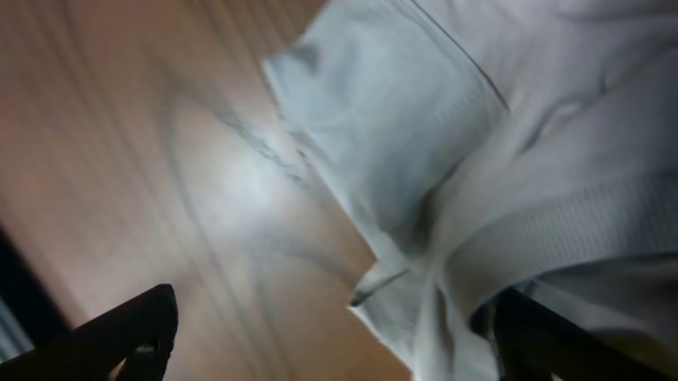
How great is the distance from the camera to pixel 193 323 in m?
0.197

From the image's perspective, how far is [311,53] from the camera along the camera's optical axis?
14.9 centimetres

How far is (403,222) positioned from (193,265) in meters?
0.118

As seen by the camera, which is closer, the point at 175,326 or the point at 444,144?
the point at 175,326

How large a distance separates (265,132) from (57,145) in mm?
129

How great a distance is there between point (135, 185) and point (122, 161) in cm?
1.5

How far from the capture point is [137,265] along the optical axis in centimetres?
19.9

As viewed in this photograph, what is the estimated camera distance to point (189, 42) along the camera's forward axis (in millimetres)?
165

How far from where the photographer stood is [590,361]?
60 mm

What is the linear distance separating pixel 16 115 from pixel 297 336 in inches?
8.06

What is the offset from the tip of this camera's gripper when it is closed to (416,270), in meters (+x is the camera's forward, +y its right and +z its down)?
(0.058, 0.036, 0.001)

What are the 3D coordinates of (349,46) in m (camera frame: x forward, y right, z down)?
(0.144, 0.006, -0.060)

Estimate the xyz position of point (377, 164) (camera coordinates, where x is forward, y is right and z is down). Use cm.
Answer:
(15.0, 1.8, -1.1)

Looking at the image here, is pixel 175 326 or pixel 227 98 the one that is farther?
pixel 227 98

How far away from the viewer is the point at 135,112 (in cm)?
17.9

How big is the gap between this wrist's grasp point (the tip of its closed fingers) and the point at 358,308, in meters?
0.076

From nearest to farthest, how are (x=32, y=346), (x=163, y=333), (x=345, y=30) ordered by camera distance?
(x=163, y=333) < (x=345, y=30) < (x=32, y=346)

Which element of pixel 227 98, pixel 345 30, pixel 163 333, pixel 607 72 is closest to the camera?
pixel 163 333

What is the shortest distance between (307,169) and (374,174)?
0.033 m

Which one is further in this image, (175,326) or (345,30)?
(345,30)

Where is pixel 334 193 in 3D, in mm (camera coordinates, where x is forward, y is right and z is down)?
(160, -1, 2)

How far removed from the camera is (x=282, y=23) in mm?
153

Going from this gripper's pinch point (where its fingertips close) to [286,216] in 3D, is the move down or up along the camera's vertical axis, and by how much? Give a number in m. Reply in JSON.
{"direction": "up", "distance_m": 0.021}

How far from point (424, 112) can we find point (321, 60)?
0.162ft

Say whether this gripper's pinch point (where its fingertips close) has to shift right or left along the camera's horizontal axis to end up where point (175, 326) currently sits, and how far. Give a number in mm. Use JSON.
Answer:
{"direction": "left", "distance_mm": 44}

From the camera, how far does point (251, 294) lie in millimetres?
185

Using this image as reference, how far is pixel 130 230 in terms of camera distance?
0.195 m
